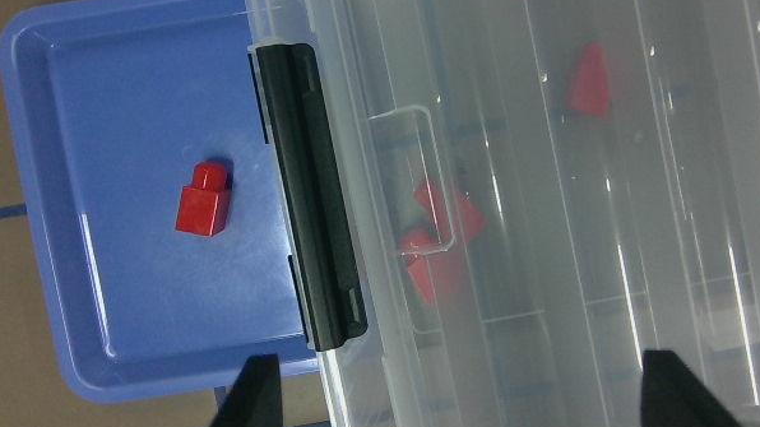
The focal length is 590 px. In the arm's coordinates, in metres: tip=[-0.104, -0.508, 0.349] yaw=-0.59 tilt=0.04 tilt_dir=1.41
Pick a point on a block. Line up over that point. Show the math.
Block: pixel (204, 203)
Where the gripper would land: (433, 191)
Offset right in the image ≈ -0.187 m
Offset up in the image ≈ -0.004 m
Image right, in the arm's axes = (cos(yaw), sin(yaw)) = (cos(-0.59), sin(-0.59)) = (0.831, -0.556)
Image up, in the arm's axes = (-sin(yaw), cos(yaw)) = (0.556, 0.831)
Move = offset right × image right + offset up × image up = -0.187 × (0.831, -0.556) + (-0.004) × (0.556, 0.831) = (-0.158, 0.101) m
New position = tip + move = (-0.104, -0.508) + (-0.158, 0.101) = (-0.262, -0.407) m
Distance to move = √((-0.158)² + 0.101²) = 0.188 m
Lined up before moving (within 0.02 m)? 0.188 ≥ 0.02, so no
